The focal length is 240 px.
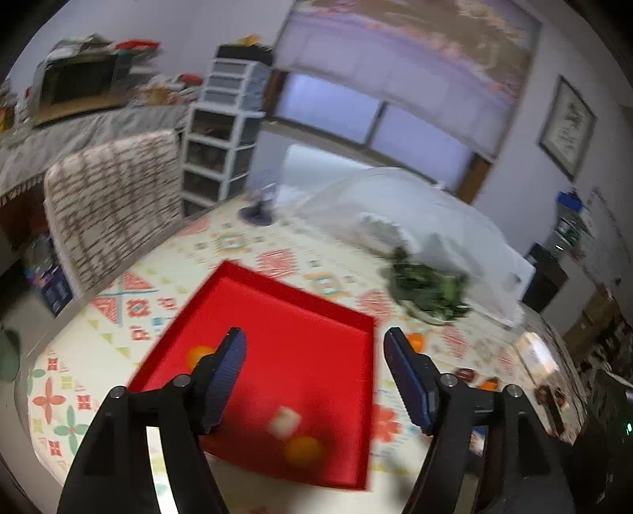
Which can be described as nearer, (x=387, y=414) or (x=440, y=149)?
(x=387, y=414)

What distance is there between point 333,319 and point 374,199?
33.4 cm

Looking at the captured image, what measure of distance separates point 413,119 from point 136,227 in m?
1.564

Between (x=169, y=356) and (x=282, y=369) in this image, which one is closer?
(x=169, y=356)

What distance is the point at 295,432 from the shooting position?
0.202m

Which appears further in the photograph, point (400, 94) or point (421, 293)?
point (400, 94)

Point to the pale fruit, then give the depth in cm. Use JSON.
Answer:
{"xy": [284, 422], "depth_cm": 18.5}

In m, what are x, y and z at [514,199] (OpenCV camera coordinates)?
(1.340, -0.457, 1.184)

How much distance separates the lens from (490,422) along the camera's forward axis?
0.186ft

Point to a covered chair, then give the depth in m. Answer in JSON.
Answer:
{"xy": [114, 206], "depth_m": 0.383}

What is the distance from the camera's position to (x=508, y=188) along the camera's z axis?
116.5 cm

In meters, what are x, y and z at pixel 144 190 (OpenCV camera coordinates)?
(-0.416, -0.185, 0.462)

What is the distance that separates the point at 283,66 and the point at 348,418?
1.660 meters

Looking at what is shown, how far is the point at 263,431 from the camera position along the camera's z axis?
0.193m

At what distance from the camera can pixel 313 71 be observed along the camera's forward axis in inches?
43.33

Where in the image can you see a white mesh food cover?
(399, 206)

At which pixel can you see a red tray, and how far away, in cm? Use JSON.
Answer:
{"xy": [300, 316], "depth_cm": 33.2}

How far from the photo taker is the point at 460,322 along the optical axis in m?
0.459

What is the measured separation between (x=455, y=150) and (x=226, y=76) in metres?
1.497

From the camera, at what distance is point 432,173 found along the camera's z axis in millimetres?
1411

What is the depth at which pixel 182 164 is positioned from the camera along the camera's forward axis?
1.301 m
